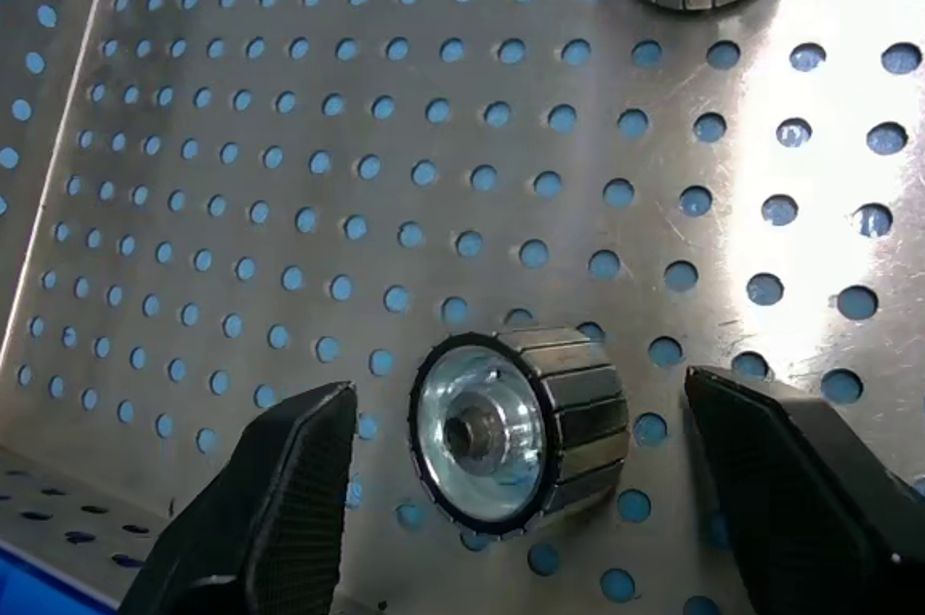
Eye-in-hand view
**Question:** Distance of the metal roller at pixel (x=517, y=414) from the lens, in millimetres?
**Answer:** about 100 mm

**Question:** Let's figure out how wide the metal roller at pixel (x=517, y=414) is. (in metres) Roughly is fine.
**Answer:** about 0.04 m

